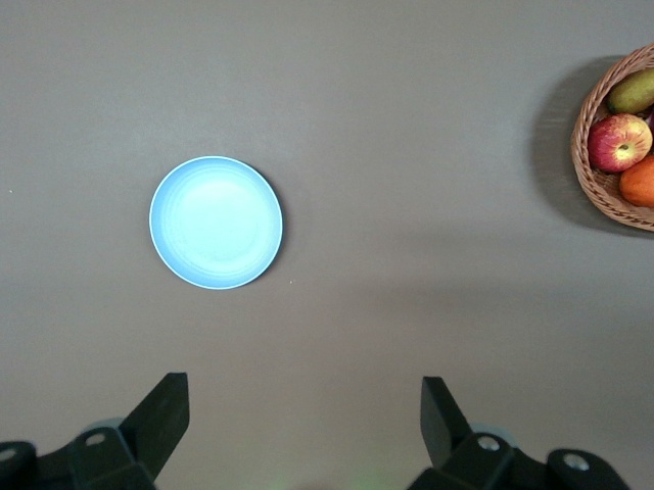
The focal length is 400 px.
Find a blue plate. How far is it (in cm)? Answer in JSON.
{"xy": [215, 209], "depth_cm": 60.6}
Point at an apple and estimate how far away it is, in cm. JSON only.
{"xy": [618, 138], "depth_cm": 50.7}
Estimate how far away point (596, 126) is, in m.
0.53
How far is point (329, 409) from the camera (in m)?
0.66
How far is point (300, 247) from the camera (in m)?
0.62
